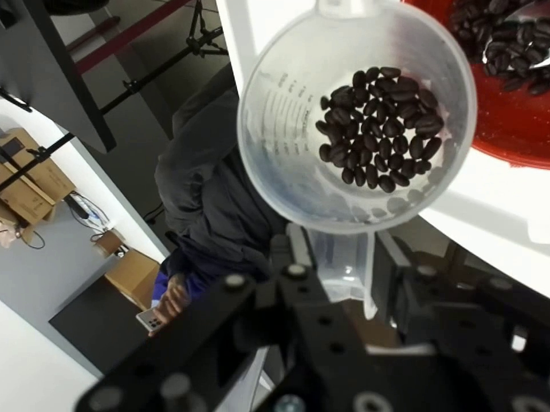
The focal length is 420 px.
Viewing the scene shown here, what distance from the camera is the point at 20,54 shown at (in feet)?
1.384

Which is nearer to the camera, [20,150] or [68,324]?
[20,150]

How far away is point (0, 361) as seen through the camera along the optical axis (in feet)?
6.523

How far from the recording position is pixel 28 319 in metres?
2.006

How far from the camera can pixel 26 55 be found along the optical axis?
0.415 m

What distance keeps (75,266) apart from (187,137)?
1.365 metres

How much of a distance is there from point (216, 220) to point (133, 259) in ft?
2.455

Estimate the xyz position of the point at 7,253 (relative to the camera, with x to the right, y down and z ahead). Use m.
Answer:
(-1.244, 0.220, 1.901)

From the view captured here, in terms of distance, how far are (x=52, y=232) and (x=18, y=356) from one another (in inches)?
25.68

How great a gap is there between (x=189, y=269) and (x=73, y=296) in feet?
3.395

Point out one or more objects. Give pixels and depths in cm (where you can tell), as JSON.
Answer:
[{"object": "red bowl", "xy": [548, 126], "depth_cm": 27.6}, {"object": "translucent measuring jug", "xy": [285, 166]}]

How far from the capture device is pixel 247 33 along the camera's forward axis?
0.436 meters

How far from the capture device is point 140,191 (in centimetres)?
246.2

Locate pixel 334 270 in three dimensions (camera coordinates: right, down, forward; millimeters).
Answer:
(22, 25, 161)

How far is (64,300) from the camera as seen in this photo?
208.9 centimetres

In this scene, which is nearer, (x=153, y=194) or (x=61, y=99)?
(x=61, y=99)

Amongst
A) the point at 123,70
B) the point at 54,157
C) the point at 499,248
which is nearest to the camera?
the point at 499,248

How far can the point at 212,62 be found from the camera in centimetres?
188.7
